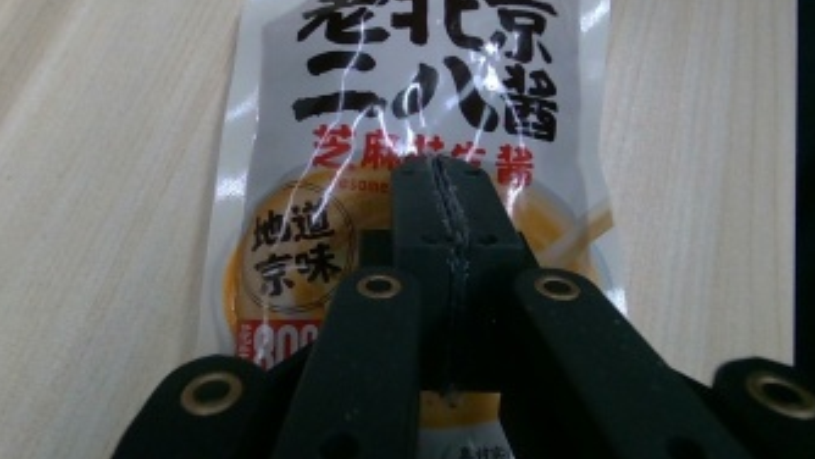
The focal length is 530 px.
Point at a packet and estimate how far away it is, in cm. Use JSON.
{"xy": [420, 37], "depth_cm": 11.0}
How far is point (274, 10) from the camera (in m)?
0.127
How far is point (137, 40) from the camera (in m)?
0.129
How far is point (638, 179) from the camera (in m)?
0.132
